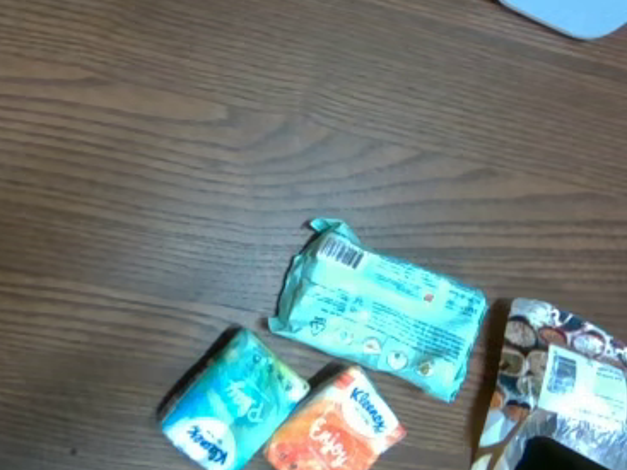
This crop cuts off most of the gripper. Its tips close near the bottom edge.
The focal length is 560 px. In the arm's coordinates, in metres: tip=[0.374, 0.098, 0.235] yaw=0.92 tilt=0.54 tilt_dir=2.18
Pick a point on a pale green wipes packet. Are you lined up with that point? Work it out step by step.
Pale green wipes packet: pixel (371, 308)
Where the gripper would land: (171, 341)
Gap right in the image: about 0.116 m
Gap up in the image: about 0.021 m
Image right, in the arm's axes = (cos(yaw), sin(yaw)) = (cos(0.92), sin(0.92)) = (0.606, 0.796)
Image up, in the arm's axes = (-sin(yaw), cos(yaw)) = (-0.796, 0.606)
Move = gap right * image right + gap up * image up = 0.116 * (0.606, 0.796) + 0.021 * (-0.796, 0.606) = (0.054, 0.105) m
Target = tip + move = (0.374, 0.098) + (0.054, 0.105) = (0.428, 0.203) m
Distance to move = sqrt(0.054^2 + 0.105^2) = 0.118 m
Lined up (within 0.02 m)? 0.118 >= 0.02, so no
